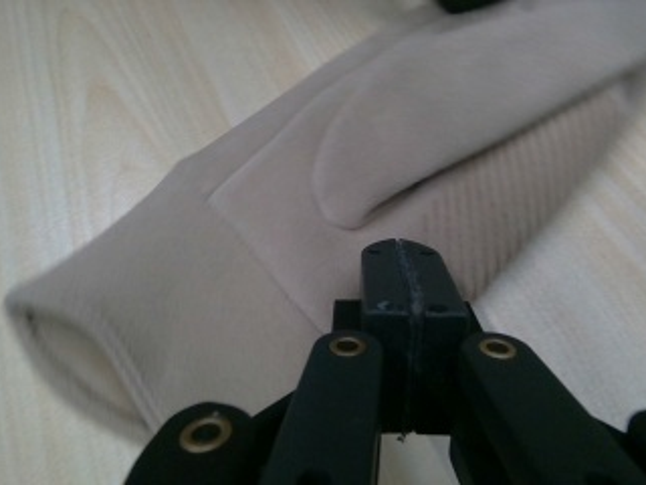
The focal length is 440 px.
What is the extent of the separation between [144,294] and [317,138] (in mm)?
64

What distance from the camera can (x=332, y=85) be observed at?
14.2cm

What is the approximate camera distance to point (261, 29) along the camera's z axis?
0.533ft

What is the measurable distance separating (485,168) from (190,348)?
0.291ft

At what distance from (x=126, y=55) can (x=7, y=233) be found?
0.244ft

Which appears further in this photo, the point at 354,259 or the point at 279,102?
the point at 279,102

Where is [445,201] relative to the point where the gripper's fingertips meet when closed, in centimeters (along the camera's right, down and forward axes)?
(1.6, -1.8, 0.4)

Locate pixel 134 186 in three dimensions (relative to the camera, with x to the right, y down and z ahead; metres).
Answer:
(-0.060, -0.018, 0.144)

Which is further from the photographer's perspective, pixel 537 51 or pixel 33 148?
pixel 33 148

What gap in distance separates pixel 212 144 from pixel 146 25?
0.07 m

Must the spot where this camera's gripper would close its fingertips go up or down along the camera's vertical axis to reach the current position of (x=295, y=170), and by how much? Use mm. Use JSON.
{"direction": "up", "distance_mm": 27}

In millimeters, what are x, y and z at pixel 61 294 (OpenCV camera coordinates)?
(-61, 12, 107)

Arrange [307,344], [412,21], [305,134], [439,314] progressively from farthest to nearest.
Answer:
[412,21], [305,134], [307,344], [439,314]

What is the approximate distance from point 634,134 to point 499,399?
11.8cm

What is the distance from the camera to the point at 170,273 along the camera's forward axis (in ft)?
0.36

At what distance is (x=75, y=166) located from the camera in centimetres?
15.0

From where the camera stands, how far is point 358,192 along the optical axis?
11.8 cm

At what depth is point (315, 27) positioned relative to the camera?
160mm

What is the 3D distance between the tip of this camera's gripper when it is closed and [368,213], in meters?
0.02

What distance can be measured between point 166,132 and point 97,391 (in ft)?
0.28

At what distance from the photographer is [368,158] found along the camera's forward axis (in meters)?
0.12

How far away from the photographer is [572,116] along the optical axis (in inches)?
4.87

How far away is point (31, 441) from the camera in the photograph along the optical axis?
11.9cm

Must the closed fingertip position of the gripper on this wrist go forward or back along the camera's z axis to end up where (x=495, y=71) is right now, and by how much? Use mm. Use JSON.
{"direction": "forward", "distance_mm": 23}

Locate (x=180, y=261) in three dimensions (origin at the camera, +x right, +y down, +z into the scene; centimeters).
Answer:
(-3.5, 0.5, 11.1)

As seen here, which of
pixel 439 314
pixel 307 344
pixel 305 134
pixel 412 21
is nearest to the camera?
pixel 439 314

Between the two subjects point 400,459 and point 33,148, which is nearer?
point 400,459
